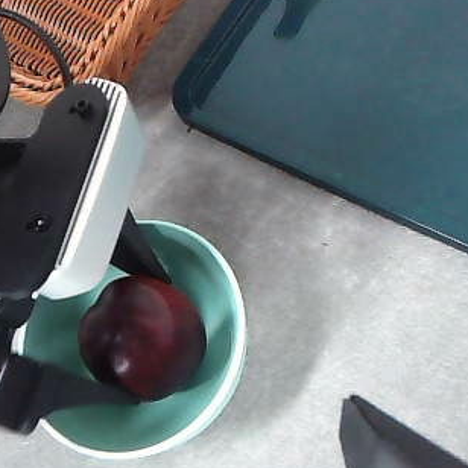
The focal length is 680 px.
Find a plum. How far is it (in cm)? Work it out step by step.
Pixel: (142, 336)
Edges: (87, 310), (201, 362)
Size in pixels = √((201 - 87)² + (362 - 310)²) = 125 px
True size ≈ 5.9 cm
Depth = focal length · true size / size in pixels = 680 · 5.9 / 125 = 32.1 cm
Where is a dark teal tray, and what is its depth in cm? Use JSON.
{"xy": [426, 91], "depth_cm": 37.9}
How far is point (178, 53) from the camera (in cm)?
46.0
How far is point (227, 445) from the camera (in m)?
0.35
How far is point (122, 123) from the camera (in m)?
0.23
